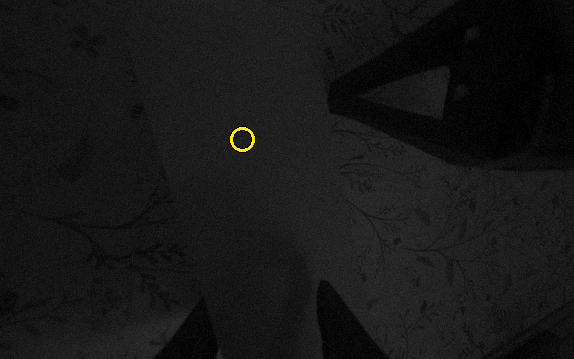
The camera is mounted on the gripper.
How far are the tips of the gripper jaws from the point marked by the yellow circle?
approx. 6.9 centimetres
